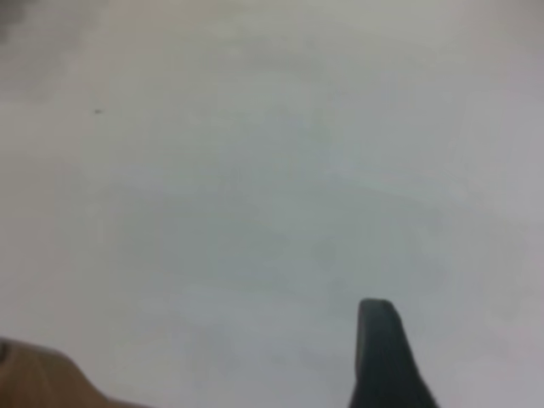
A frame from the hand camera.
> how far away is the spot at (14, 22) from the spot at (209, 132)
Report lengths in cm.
28.8 cm.
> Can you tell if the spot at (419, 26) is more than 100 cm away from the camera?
No.
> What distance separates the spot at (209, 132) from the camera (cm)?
54.6 cm.
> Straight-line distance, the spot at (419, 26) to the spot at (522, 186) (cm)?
24.2 cm.
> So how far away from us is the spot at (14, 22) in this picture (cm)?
62.0 cm.
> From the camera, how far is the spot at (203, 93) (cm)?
57.4 cm.
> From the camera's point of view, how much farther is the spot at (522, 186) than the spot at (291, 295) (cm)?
6.8 cm.
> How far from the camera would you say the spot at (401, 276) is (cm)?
47.0 cm.
